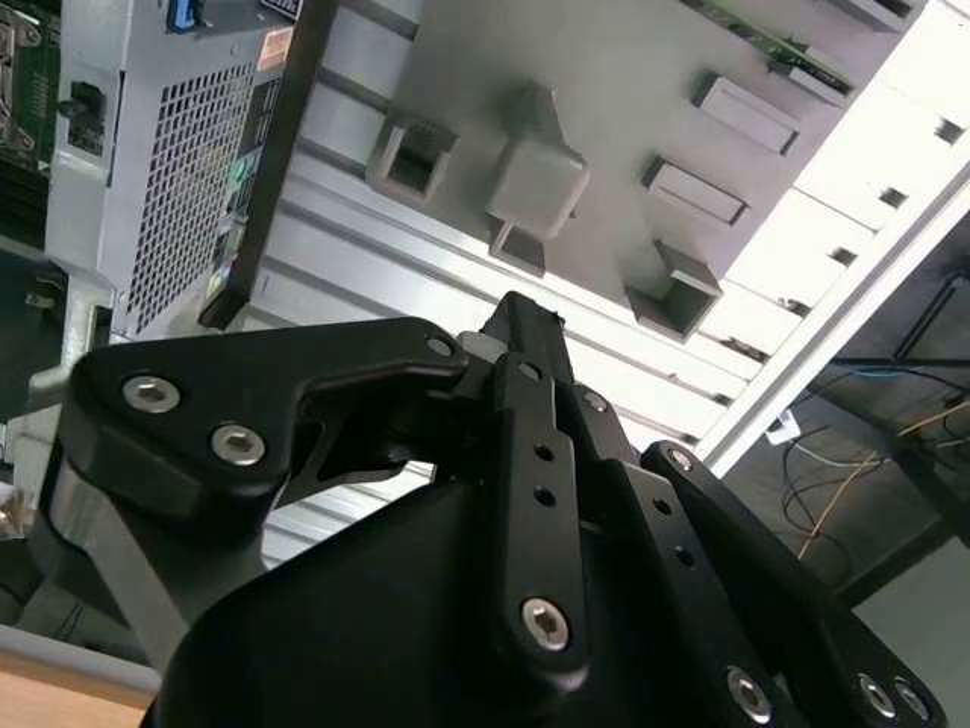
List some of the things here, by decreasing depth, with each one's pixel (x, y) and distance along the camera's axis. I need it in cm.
white plastic connector: [785, 428]; 139.1 cm
grey plastic panel: [666, 181]; 32.3 cm
grey plastic panel: [623, 76]; 30.5 cm
grey plastic panel: [720, 99]; 29.9 cm
green circuit board: [781, 52]; 28.0 cm
silver metal computer case: [147, 203]; 21.3 cm

